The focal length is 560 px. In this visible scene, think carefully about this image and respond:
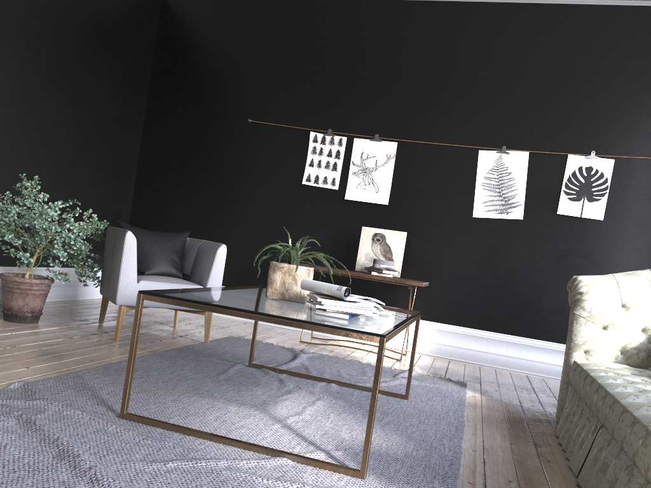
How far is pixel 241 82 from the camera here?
20.3 ft

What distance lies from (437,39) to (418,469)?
4.57m

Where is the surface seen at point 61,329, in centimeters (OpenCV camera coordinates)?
(-196, 55, 419)

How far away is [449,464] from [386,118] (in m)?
4.03

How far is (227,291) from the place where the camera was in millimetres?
2967

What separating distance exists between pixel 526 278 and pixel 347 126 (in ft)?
7.72

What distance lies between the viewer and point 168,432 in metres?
2.36

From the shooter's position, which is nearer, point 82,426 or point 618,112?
point 82,426

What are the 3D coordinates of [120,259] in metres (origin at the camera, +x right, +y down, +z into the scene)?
(-1.47, 0.03, 4.04)

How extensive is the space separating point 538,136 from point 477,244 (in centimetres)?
117

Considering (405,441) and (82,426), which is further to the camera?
(405,441)

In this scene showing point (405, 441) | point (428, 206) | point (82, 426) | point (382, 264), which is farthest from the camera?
point (428, 206)

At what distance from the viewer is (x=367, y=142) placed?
5.81 metres

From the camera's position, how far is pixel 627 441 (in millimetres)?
2034

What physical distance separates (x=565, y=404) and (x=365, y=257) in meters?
2.47

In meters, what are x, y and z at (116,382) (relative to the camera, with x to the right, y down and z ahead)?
(-1.11, 0.67, 2.98)

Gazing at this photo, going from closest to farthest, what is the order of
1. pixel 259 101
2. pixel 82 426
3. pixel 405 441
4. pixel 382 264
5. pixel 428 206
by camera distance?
pixel 82 426
pixel 405 441
pixel 382 264
pixel 428 206
pixel 259 101

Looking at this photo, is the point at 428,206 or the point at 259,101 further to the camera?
the point at 259,101

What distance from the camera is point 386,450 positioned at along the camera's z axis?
8.28 ft

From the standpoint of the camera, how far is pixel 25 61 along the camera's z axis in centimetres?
478

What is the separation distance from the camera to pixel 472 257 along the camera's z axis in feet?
18.0

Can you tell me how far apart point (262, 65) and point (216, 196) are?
151 centimetres

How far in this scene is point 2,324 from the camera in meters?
4.05
